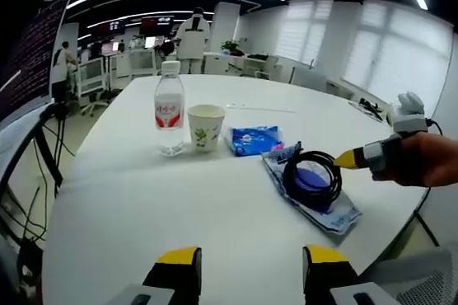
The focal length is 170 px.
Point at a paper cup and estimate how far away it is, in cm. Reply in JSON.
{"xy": [205, 117], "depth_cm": 28.9}
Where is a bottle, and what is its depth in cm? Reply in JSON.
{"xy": [168, 92], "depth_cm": 23.7}
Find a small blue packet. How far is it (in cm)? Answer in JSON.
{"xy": [256, 140], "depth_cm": 39.8}
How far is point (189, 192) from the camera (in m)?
0.262
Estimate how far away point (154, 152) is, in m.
0.313
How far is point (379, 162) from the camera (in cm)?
21.6
